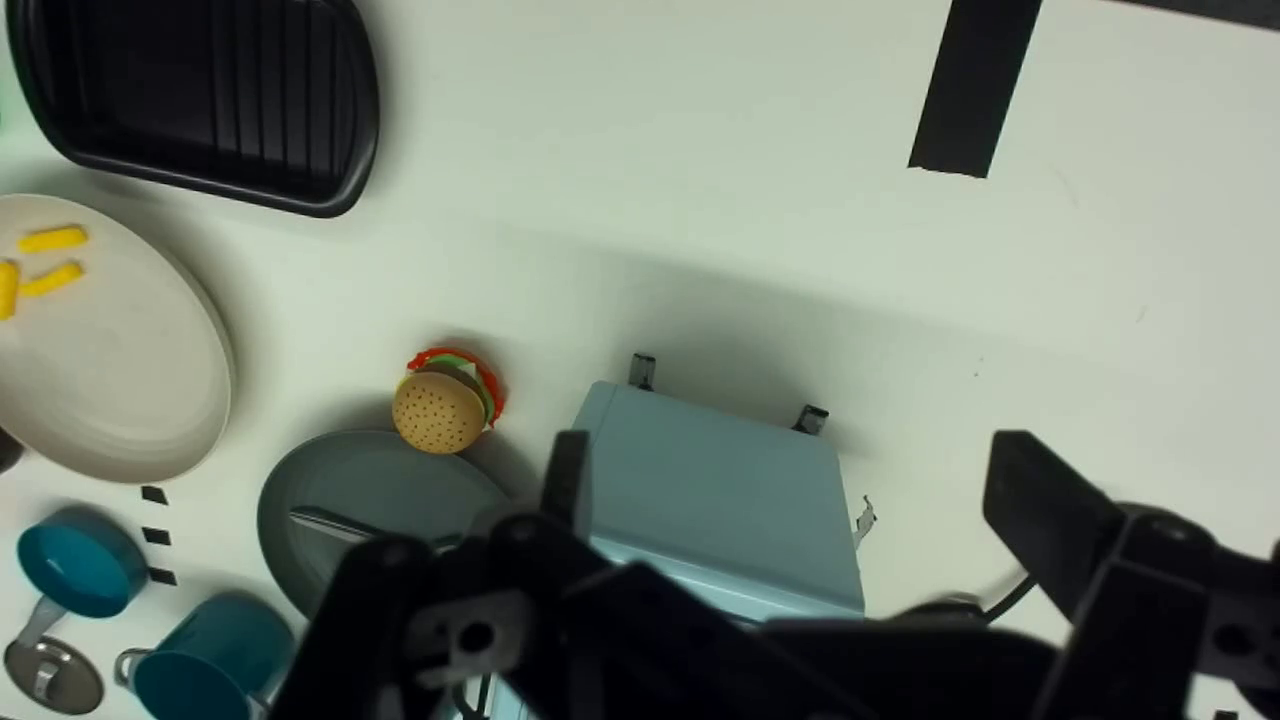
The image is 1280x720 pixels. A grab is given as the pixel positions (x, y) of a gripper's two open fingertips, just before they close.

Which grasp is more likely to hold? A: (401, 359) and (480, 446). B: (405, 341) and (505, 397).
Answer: A

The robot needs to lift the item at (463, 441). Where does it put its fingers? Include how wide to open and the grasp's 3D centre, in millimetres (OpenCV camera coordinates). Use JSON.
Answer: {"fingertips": [[400, 361], [496, 433]], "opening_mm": 90, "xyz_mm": [-148, 27, 558]}

